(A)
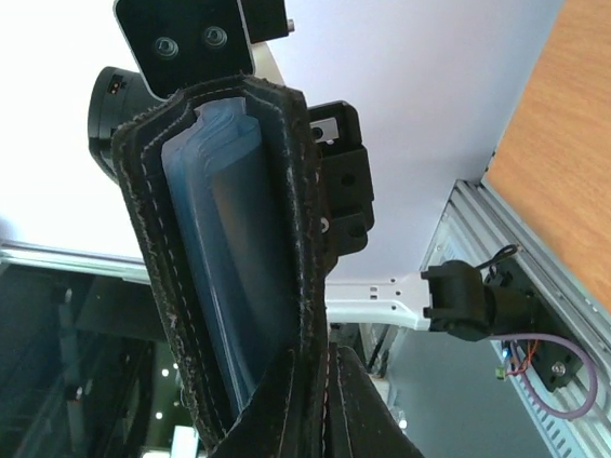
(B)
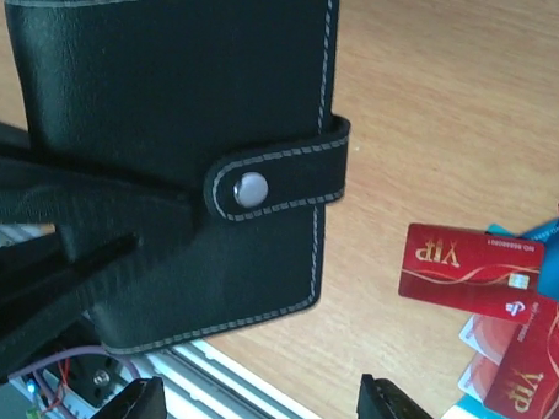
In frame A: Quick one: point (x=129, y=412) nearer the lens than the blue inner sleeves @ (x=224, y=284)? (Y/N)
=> N
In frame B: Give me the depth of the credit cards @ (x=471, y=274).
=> 328 millimetres
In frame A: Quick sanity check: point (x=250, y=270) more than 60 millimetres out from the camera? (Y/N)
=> Y
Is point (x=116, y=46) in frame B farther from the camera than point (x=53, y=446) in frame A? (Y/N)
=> N
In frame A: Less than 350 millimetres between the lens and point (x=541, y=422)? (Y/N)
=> N
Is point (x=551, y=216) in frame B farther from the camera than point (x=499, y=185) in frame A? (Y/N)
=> N
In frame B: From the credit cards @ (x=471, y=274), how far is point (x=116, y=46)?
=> 289 millimetres
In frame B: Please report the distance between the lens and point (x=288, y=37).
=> 118 millimetres
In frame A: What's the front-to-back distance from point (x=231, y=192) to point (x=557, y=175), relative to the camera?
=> 467 millimetres
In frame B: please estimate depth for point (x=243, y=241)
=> 142 millimetres
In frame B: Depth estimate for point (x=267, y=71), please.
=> 120 millimetres
